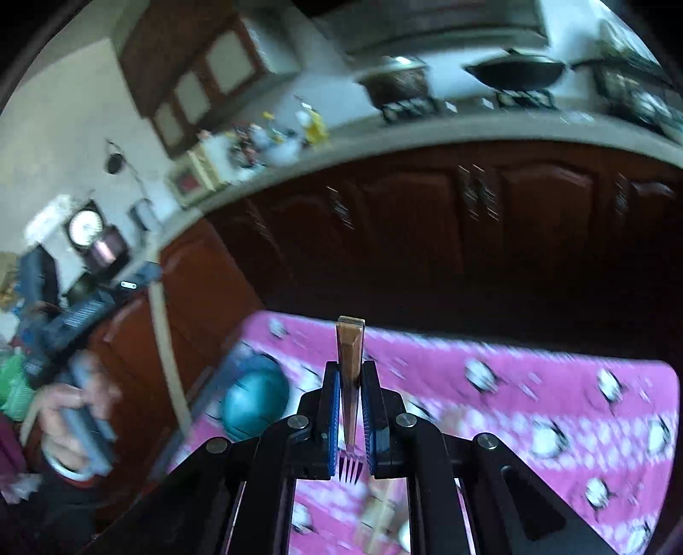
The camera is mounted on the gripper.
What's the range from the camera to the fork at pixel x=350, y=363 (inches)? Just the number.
4.2
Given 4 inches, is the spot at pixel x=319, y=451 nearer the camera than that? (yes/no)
Yes
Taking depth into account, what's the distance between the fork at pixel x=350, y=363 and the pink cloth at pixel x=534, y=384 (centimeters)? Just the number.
28.9
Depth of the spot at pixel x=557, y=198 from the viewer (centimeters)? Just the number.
45.3
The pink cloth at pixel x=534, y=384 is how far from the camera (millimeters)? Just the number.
256
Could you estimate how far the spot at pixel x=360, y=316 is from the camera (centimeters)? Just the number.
116.8
